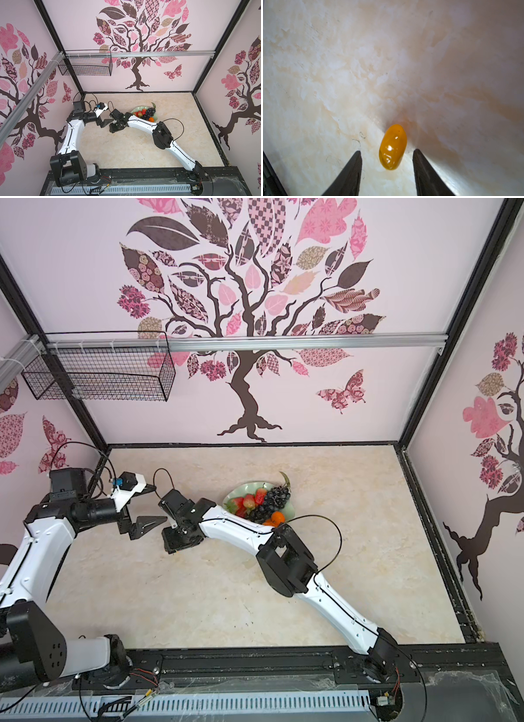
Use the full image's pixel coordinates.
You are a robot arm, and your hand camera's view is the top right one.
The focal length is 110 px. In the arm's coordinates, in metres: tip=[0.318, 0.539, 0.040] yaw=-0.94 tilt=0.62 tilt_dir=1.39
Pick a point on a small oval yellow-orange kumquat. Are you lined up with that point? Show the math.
Small oval yellow-orange kumquat: pixel (392, 147)
Spot straight below the gripper: (386, 156)
Gap right in the image: about 0.006 m
Gap up in the image: about 0.009 m
Image right, in the arm's axes = (cos(yaw), sin(yaw)) = (cos(-0.94), sin(-0.94)) = (0.590, -0.808)
Image up, in the arm's axes = (-sin(yaw), cos(yaw)) = (0.808, 0.590)
Move = gap right * image right + gap up * image up = 0.006 * (0.590, -0.808) + 0.009 * (0.808, 0.590) = (0.011, 0.000) m
Target = tip + move = (0.318, 0.539) + (0.011, 0.000) = (0.329, 0.539) m
Distance to move = sqrt(0.011^2 + 0.000^2) = 0.011 m
Lined up (within 0.02 m)? 0.011 < 0.02, so yes
